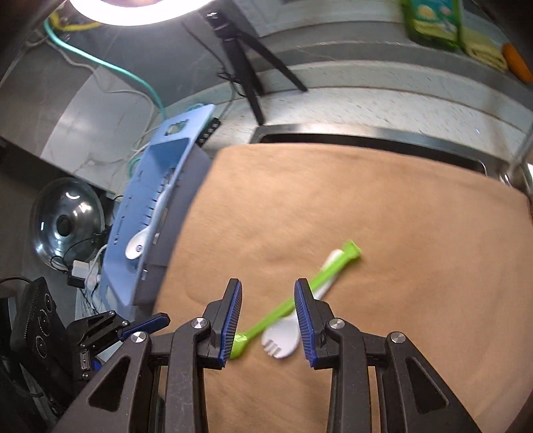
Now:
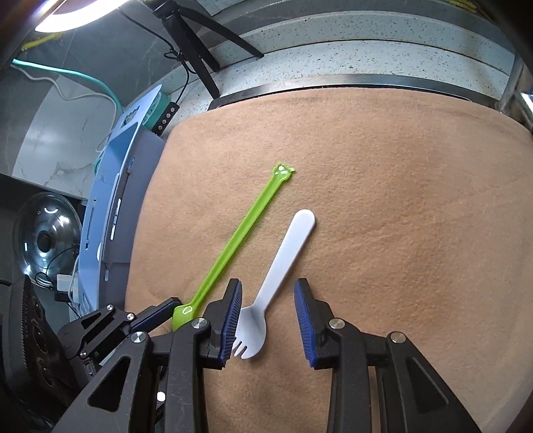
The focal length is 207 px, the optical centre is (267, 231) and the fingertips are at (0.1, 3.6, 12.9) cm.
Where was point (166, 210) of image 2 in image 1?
[214, 227]
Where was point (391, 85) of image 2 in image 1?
[417, 146]
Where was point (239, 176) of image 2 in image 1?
[289, 213]
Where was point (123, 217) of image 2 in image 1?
[167, 225]
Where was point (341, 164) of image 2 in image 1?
[370, 218]
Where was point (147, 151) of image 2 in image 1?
[195, 166]
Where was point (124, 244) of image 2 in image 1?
[164, 249]
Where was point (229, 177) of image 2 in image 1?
[279, 211]
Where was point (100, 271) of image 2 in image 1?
[139, 270]
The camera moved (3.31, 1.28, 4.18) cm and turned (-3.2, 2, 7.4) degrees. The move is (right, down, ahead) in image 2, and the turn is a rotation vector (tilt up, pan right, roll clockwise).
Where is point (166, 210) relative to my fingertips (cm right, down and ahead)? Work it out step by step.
Same point in image 1: (214, 227)
Lens distortion: too large to triangulate
Estimated depth ≈ 19.9 cm
Right of the camera ≈ -10.7 cm
Down from the camera ≈ -2.2 cm
From the fingertips = (right, down, depth) - fingertips = (-10.7, -2.2, 19.9) - (0.1, 3.6, 12.9) = (-10.8, -5.8, 7.0) cm
Is that point where the fingertips would close? no
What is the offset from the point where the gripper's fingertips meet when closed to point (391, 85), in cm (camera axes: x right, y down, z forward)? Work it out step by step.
Same point in image 1: (417, 146)
Lens distortion: too large to triangulate
Estimated depth ≈ 14.5 cm
Right of the camera ≈ 13.0 cm
Down from the camera ≈ -15.2 cm
From the fingertips = (right, down, depth) - fingertips = (13.0, -15.2, 14.5) - (0.1, 3.6, 12.9) = (12.9, -18.8, 1.6) cm
Is that point where the fingertips would close? no
